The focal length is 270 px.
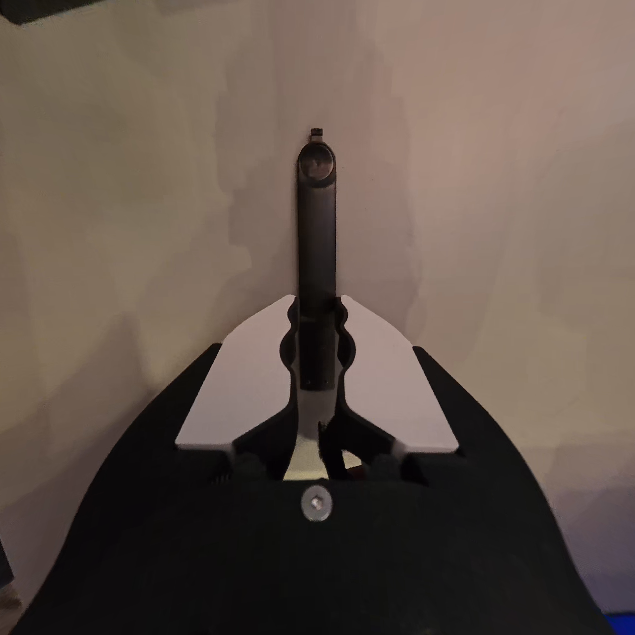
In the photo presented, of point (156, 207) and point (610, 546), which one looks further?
point (610, 546)

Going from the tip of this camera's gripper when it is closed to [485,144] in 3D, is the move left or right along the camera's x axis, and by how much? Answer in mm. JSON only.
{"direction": "right", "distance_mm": 83}

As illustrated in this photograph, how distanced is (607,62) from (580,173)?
0.049 metres

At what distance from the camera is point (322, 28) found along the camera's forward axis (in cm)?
12.6

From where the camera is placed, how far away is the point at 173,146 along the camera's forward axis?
0.446 feet

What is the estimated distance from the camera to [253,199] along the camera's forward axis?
13.9 cm

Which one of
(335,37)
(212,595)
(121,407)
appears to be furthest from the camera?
(121,407)

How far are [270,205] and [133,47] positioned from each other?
0.319 ft

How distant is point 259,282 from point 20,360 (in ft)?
0.491

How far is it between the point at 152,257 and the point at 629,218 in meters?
0.250

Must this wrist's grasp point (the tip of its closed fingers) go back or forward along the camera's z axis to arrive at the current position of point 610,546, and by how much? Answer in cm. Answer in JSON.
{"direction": "forward", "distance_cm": 2.0}

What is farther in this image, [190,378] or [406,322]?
[406,322]

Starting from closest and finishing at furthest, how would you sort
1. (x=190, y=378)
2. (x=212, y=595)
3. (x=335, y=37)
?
(x=212, y=595) < (x=190, y=378) < (x=335, y=37)

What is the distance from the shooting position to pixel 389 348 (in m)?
0.093

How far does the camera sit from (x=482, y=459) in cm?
6.1

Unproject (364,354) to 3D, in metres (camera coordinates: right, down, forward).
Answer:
(0.016, 0.012, 0.090)

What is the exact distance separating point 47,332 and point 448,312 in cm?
22.7

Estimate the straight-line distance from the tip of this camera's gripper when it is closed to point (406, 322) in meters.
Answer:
0.051

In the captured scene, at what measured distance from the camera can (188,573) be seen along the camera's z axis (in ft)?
0.134

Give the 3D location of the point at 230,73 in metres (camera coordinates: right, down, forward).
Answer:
(-0.042, -0.119, 0.130)

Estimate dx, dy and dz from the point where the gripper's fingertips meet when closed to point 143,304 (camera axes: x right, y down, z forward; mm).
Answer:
(-97, 1, 5)

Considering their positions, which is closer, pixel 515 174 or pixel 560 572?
pixel 560 572

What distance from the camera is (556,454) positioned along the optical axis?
0.511 feet

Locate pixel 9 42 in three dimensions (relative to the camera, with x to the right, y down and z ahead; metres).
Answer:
(-0.150, -0.134, 0.130)

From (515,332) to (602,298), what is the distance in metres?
0.047

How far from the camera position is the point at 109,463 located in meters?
0.058

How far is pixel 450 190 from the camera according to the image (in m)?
0.136
